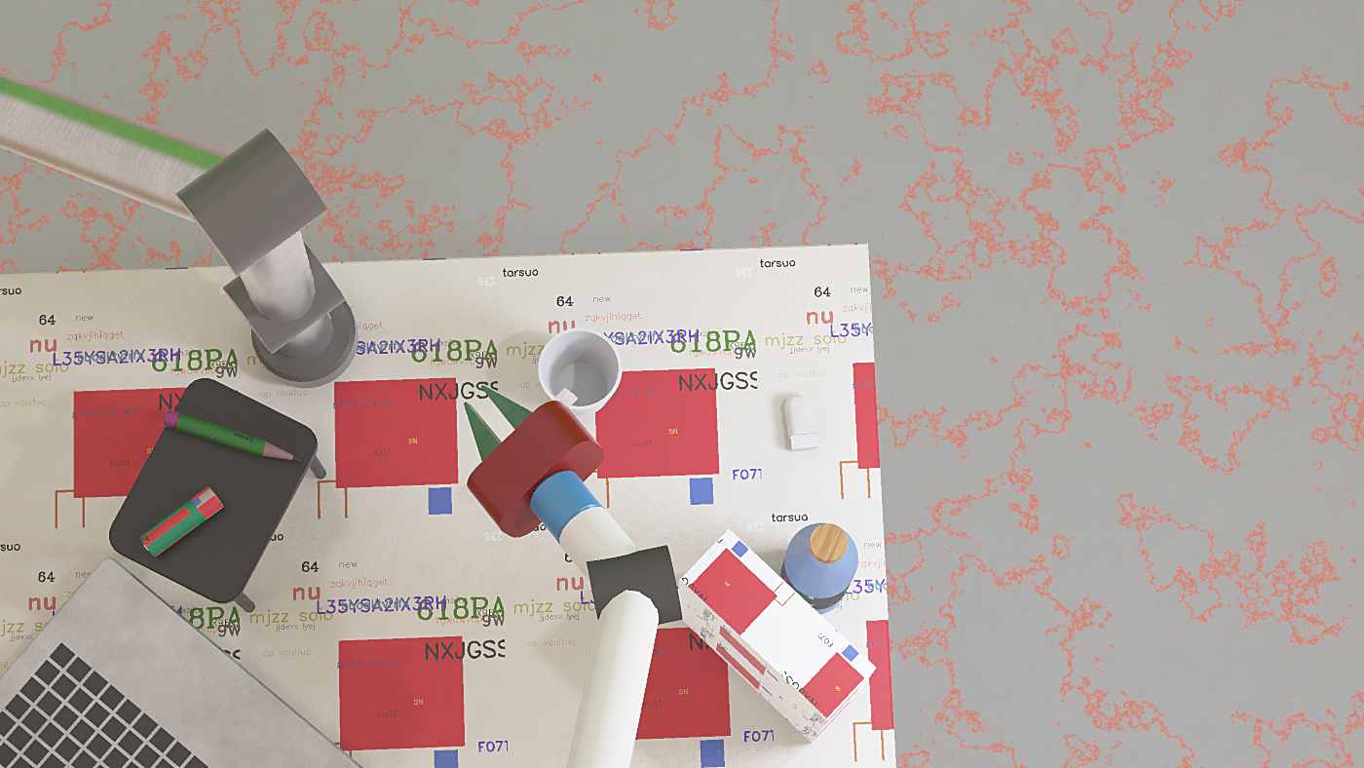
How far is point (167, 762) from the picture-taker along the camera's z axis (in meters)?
2.543

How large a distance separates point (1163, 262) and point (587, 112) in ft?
2.220

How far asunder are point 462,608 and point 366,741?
0.140 metres

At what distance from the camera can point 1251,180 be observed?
11.139 feet

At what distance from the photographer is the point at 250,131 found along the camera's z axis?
11.137 feet

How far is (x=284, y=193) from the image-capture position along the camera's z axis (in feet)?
6.486

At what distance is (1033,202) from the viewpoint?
11.114 ft

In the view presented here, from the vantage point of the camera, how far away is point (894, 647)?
328.4 centimetres

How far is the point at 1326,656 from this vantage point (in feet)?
10.784

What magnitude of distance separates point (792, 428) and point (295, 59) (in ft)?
3.462

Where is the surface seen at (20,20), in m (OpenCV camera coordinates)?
(-0.759, -0.417, 3.418)

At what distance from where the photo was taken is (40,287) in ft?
8.657

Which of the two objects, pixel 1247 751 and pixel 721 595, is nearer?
pixel 721 595

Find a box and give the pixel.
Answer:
(771, 635)

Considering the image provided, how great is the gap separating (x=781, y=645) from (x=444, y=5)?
129.9cm

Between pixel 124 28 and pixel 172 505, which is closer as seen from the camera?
pixel 172 505

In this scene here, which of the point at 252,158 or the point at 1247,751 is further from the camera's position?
the point at 1247,751

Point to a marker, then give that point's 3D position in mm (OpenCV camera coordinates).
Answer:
(224, 436), at (-378, 43, 2462)

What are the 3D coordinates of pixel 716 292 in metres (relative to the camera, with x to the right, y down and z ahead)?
(0.031, -0.081, 2.644)
